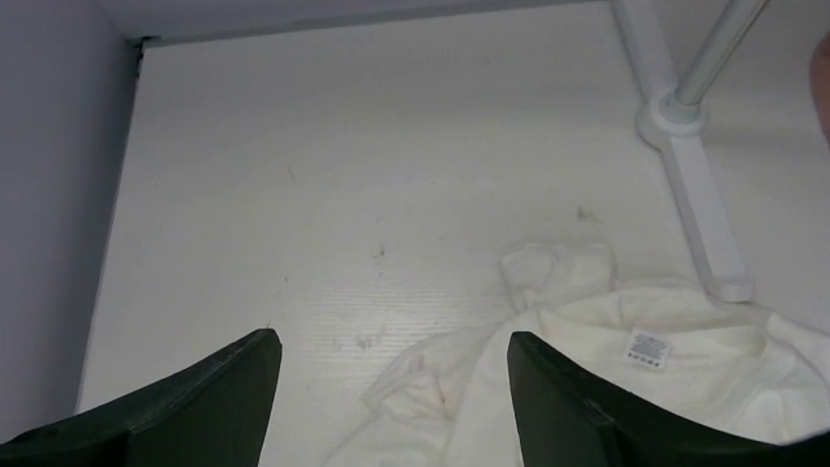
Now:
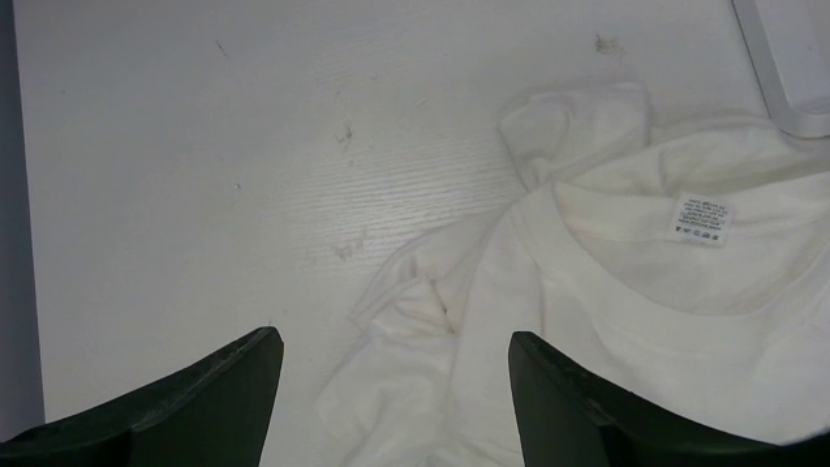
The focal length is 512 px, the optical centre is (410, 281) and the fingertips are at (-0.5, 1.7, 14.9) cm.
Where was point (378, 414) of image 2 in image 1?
out of view
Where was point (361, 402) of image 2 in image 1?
out of view
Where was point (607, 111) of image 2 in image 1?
[583, 262]
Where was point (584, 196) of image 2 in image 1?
[561, 322]
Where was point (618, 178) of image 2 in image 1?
[587, 312]
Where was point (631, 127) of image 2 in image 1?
[599, 276]
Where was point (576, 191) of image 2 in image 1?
[555, 317]
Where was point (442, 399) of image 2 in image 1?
out of view
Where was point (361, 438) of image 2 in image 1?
out of view
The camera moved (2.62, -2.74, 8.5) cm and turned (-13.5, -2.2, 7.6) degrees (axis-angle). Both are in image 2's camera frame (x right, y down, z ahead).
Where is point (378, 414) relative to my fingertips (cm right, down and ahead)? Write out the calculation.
Match in image 1: out of view, so can't triangulate
Depth ≈ 34.7 cm
Right of the camera = (x − centre x) × depth ÷ focal length = (378 − 410) × 34.7 ÷ 512 = -2.2 cm
Down from the camera = (y − centre y) × depth ÷ focal length = (414 − 281) × 34.7 ÷ 512 = 9.0 cm
Offset = (right, down, depth) − fingertips = (-2.2, 9.0, 34.7) − (-0.5, 1.7, 14.9) = (-1.7, 7.3, 19.8) cm
Between the fingers? no
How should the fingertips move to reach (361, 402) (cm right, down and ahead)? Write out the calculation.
Match in image 1: out of view, so can't triangulate
Depth ≈ 35.3 cm
Right of the camera = (x − centre x) × depth ÷ focal length = (361 − 410) × 35.3 ÷ 512 = -3.4 cm
Down from the camera = (y − centre y) × depth ÷ focal length = (402 − 281) × 35.3 ÷ 512 = 8.3 cm
Offset = (right, down, depth) − fingertips = (-3.4, 8.3, 35.3) − (-0.5, 1.7, 14.9) = (-2.9, 6.6, 20.4) cm
Between the fingers? no
